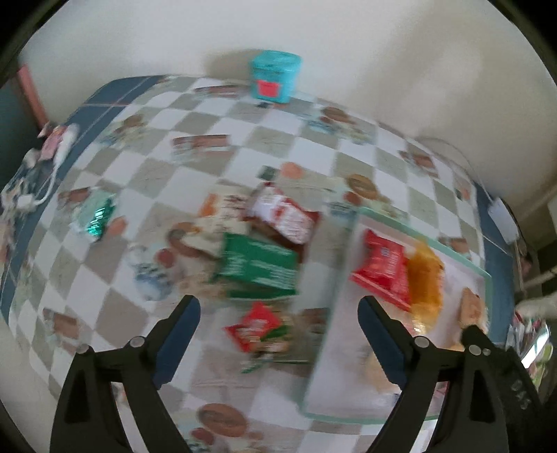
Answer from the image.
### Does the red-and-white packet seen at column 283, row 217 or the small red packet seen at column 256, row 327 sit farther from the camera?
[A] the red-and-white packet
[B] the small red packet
A

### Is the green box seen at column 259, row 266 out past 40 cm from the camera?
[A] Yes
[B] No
B

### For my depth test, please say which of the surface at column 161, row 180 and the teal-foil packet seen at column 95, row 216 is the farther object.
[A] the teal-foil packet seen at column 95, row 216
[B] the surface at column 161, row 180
B

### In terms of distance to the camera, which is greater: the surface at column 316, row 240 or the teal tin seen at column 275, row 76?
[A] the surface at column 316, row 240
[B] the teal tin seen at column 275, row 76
B

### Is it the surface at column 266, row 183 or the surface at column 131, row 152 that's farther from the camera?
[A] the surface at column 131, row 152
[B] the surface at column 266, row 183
A

